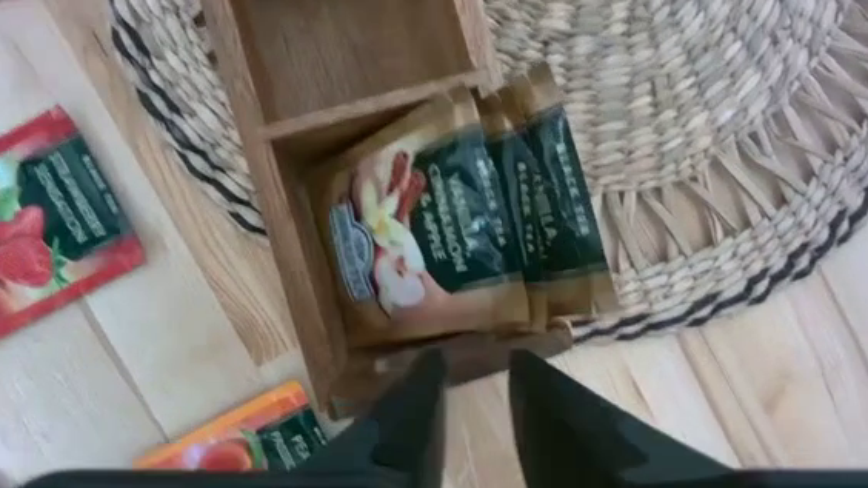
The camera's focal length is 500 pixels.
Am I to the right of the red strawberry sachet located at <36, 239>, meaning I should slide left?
yes
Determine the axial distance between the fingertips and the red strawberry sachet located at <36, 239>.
~8.3 centimeters
